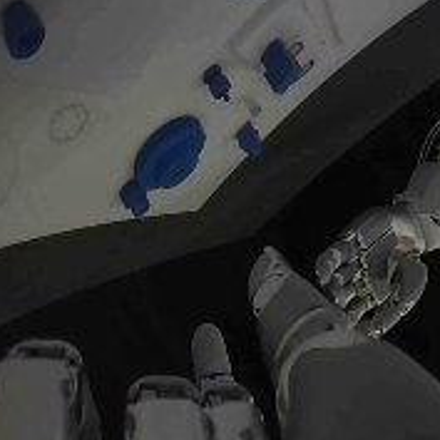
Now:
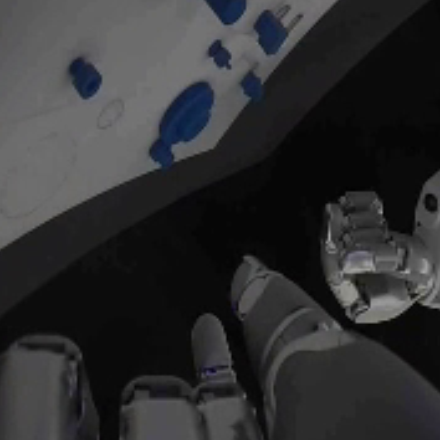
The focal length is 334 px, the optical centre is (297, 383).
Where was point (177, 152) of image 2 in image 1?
[154, 201]
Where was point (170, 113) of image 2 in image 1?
[149, 146]
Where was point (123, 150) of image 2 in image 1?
[85, 185]
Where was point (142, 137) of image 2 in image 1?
[112, 173]
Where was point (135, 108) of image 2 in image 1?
[104, 125]
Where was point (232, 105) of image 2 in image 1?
[224, 160]
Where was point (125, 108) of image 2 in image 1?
[90, 121]
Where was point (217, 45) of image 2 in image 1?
[215, 71]
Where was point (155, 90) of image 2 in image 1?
[132, 108]
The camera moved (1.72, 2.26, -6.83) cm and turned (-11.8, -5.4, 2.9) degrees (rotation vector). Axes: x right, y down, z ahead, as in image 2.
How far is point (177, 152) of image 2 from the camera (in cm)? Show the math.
Match in image 1: (154, 201)
Lens distortion: too large to triangulate
Depth by eye: about 34.4 cm
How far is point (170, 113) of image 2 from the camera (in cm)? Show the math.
Match in image 1: (149, 146)
Lens distortion: too large to triangulate
Depth by eye: about 25.1 cm
